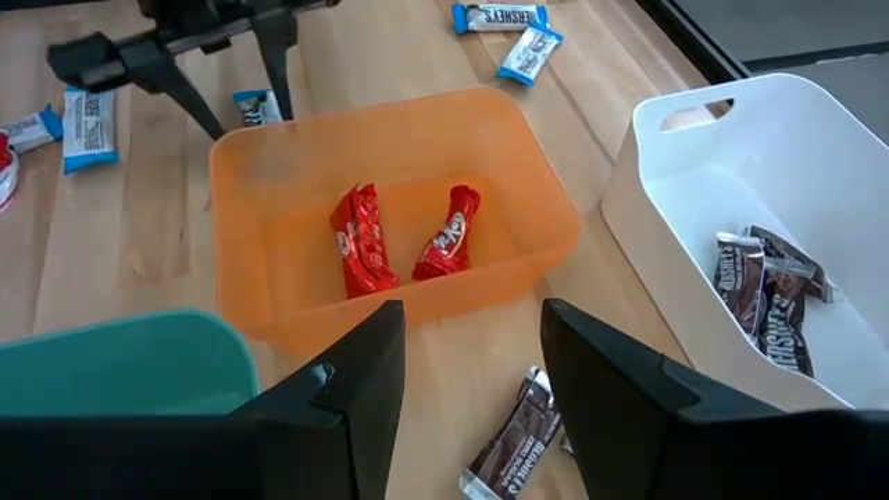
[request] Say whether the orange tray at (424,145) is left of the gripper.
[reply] yep
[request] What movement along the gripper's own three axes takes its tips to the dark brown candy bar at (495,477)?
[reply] To get to the dark brown candy bar at (495,477): 15 mm to the right, 127 mm down and 71 mm forward.
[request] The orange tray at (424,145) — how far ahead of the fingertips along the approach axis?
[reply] Around 216 mm to go.
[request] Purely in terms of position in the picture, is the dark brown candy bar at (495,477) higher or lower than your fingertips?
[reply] The dark brown candy bar at (495,477) is lower in the picture.
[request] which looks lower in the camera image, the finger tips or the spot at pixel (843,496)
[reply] In the camera image, the spot at pixel (843,496) appears lower than the finger tips.
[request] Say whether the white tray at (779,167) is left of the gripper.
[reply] nope
